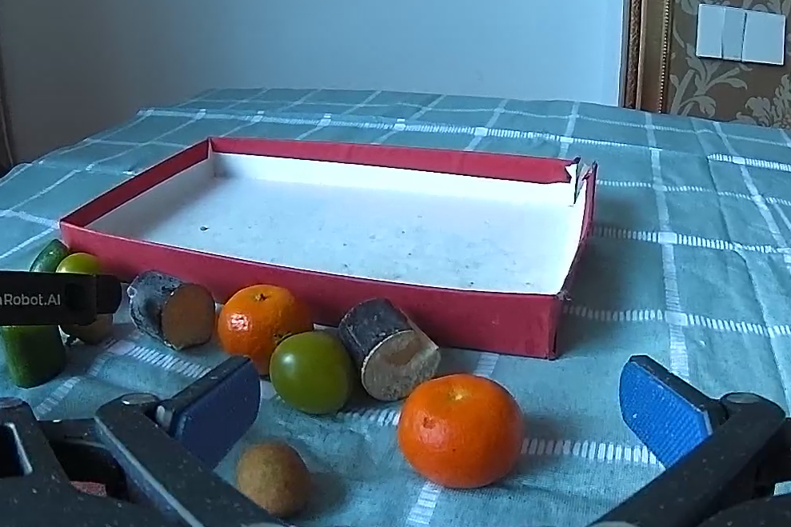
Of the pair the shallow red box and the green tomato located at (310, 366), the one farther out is the shallow red box.
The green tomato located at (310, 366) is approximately 3.5 centimeters in width.
